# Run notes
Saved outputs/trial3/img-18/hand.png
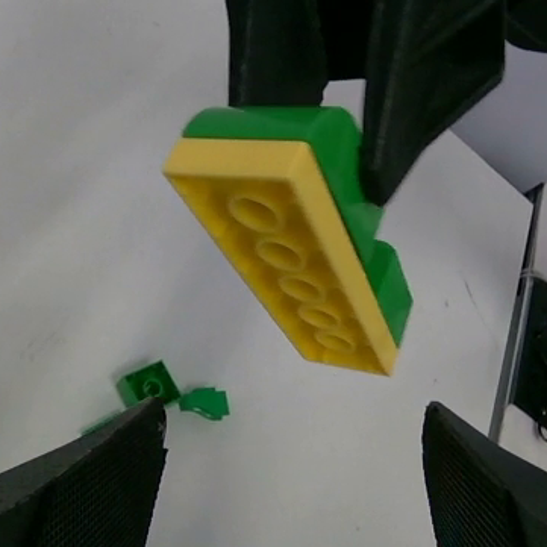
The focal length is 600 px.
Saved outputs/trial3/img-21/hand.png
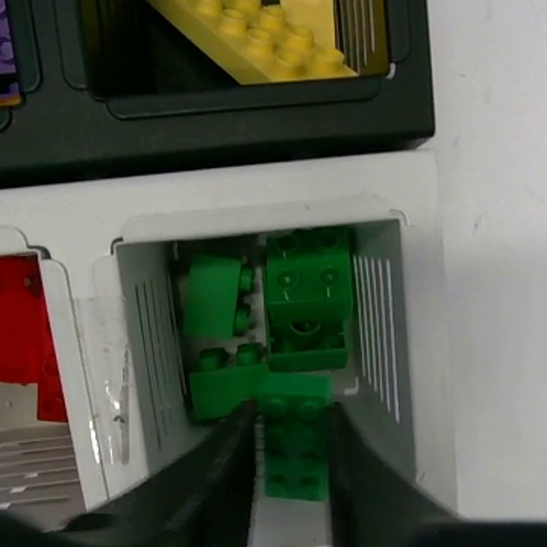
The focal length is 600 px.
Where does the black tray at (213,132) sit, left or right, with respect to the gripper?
left
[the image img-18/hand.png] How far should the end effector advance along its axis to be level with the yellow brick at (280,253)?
0.025 m
